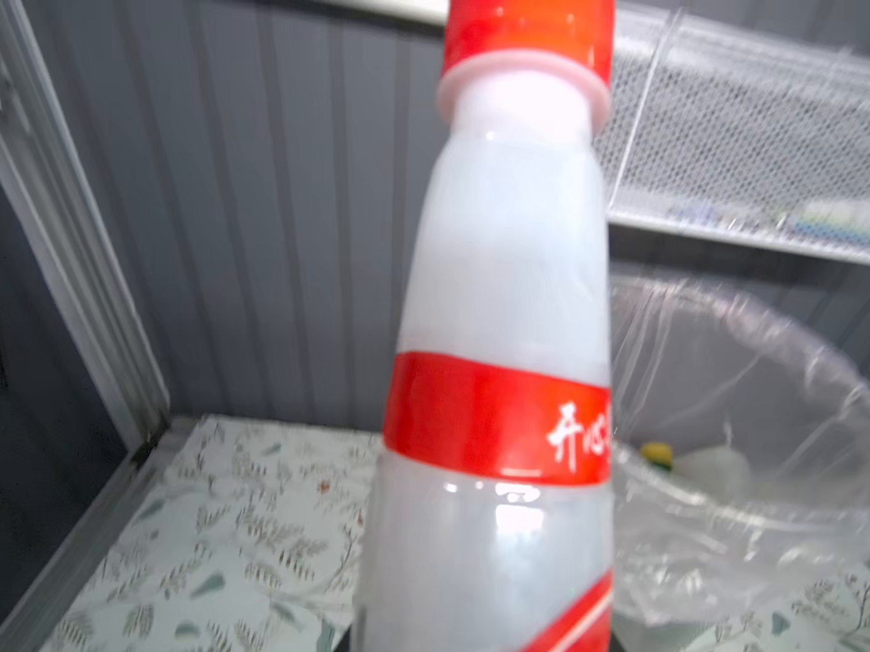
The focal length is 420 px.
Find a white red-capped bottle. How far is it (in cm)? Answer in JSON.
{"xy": [483, 592], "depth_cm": 5.9}
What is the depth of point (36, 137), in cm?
37.2
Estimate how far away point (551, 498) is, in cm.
6.1
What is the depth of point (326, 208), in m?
0.43
